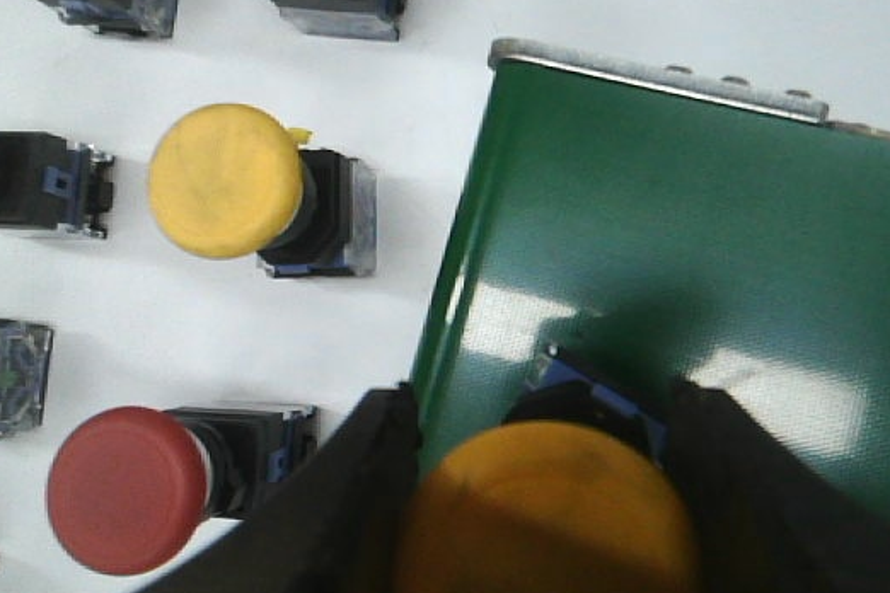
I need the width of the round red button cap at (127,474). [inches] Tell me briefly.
Somewhere near 1.4 in.

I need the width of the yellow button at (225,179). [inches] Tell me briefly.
Somewhere near 1.4 in.

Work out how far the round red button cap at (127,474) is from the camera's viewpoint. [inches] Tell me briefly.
7.6 in.

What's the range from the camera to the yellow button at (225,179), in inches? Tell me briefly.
7.8 in from the camera.

